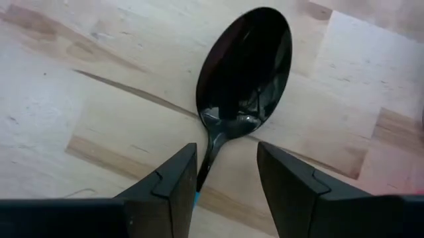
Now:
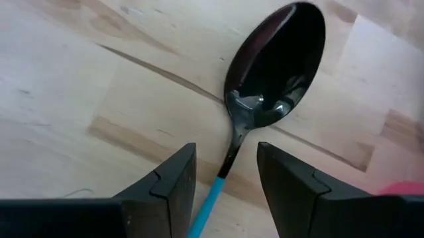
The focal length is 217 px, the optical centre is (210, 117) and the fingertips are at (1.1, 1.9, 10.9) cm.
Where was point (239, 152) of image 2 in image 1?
[213, 164]
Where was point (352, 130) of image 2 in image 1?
[338, 134]
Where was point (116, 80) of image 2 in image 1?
[90, 101]
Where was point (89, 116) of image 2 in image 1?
[67, 136]
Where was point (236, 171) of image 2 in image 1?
[210, 184]
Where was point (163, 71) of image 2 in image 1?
[133, 88]
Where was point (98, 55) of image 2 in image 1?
[73, 79]
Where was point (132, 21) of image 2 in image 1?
[102, 45]
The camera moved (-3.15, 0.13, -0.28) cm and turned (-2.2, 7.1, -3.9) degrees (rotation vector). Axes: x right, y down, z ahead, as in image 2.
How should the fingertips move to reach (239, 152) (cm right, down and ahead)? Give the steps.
In image 1: (213, 164)
Lens distortion: small
Without the rotation = (213, 164) rotated by (2.2, -7.1, 3.9) degrees = (183, 155)
Shift in x = 183 - 239 = -56 px
Pixels from centre = 183 - 210 = -27 px
Depth = (focal length × move right - pixels from centre × move ahead) / shift = (217 × (-3.15) - (-27) × (-0.28)) / (-56) = (-683.55 - 7.56) / (-56) = -691.11 / (-56) = 12.3 cm
Right of the camera = (x - centre x) × depth / focal length = (239 - 210) × 12.3 / 217 = 1.6 cm
Down from the camera = (y - centre y) × depth / focal length = (152 - 117) × 12.3 / 217 = 2.0 cm
From the fingertips = (right, down, depth) - fingertips = (1.6, 2.0, 12.3) - (1.1, 1.9, 10.9) = (0.5, 0.1, 1.4) cm
Between the fingers? maybe
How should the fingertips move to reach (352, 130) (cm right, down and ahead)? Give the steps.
In image 1: (338, 134)
Lens distortion: small
Without the rotation = (338, 134) rotated by (2.2, -7.1, 3.9) degrees = (303, 132)
Shift in x = 303 - 352 = -49 px
Pixels from centre = 303 - 210 = 93 px
Depth = (focal length × move right - pixels from centre × move ahead) / shift = (217 × (-3.15) - 93 × (-0.28)) / (-49) = (-683.55 - (-26.04)) / (-49) = -657.51 / (-49) = 13.4 cm
Right of the camera = (x - centre x) × depth / focal length = (352 - 210) × 13.4 / 217 = 8.8 cm
Down from the camera = (y - centre y) × depth / focal length = (130 - 117) × 13.4 / 217 = 0.8 cm
From the fingertips = (right, down, depth) - fingertips = (8.8, 0.8, 13.4) - (1.1, 1.9, 10.9) = (7.7, -1.1, 2.5) cm
Between the fingers? no
